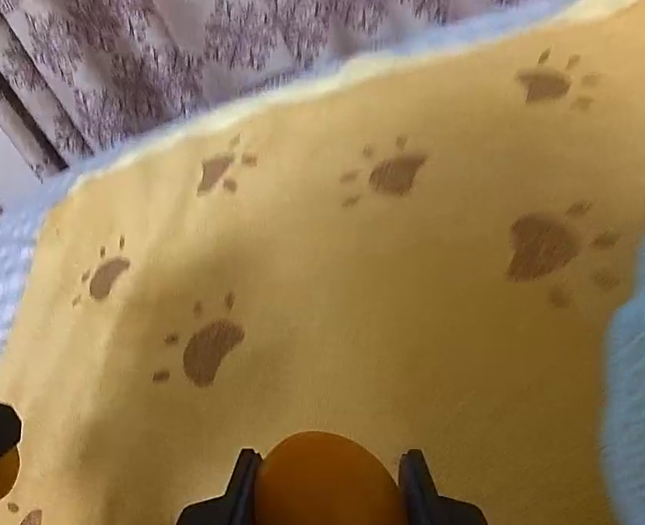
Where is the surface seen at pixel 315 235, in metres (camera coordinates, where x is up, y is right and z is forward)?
(0.017, -0.004, 0.296)

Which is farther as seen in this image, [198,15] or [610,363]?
[198,15]

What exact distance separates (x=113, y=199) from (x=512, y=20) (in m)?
0.42

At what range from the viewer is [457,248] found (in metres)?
0.24

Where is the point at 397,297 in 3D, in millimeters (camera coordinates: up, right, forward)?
(-18, 38, 240)

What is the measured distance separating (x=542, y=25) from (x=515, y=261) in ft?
0.86

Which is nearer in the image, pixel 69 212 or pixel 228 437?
pixel 228 437

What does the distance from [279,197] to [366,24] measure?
51.8 centimetres

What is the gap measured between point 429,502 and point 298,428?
0.13 m

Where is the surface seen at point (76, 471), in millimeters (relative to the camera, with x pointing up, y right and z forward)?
(-120, -150, 240)

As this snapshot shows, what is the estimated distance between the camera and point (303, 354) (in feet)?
0.79

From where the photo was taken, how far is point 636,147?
0.778 feet

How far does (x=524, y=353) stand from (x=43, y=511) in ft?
0.94

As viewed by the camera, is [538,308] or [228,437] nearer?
[538,308]

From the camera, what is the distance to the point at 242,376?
24.5 centimetres

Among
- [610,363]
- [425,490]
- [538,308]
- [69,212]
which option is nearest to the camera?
[425,490]

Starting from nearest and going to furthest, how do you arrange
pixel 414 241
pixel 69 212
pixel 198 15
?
pixel 414 241
pixel 69 212
pixel 198 15

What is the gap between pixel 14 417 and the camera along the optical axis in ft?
0.49

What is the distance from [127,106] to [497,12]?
0.57m

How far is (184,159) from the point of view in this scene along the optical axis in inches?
16.48

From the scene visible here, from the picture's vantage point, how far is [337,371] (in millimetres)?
225

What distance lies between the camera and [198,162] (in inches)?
15.98

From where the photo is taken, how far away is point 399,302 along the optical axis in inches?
9.34
